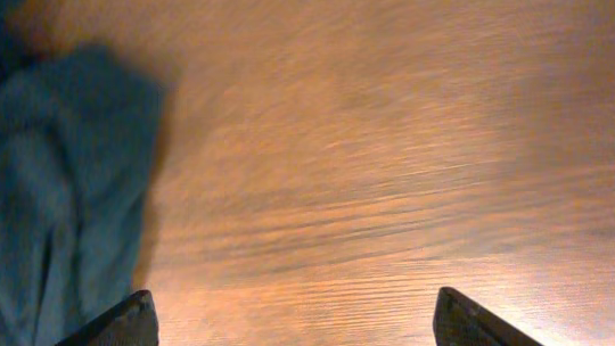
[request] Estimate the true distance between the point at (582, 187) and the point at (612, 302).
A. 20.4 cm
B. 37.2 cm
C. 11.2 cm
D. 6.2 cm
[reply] D
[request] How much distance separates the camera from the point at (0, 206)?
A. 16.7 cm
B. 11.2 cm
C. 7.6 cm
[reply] A
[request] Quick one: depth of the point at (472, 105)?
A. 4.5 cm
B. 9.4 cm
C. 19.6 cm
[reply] C
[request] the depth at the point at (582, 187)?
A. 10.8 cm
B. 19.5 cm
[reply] B
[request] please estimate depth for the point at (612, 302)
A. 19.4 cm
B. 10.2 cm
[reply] A
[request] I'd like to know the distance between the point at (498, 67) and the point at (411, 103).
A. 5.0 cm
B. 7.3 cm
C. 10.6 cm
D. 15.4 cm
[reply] A
